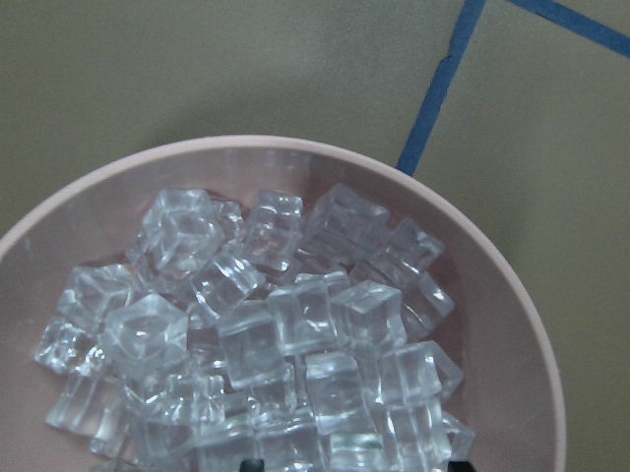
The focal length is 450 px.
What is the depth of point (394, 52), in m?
0.233
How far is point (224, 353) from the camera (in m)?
0.177
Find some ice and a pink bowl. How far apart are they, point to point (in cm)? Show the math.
Ice: at (298, 305), depth ≈ 17.7 cm
Pink bowl: at (508, 398), depth ≈ 16.9 cm
Offset across the image ≈ 8.5 cm
Depth offset = 17.7 - 16.9 = 0.8 cm
Straight-line distance = √(offset across the image² + depth offset²) = √(8.5² + 0.8²) = 8.5 cm
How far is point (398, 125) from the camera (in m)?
0.236
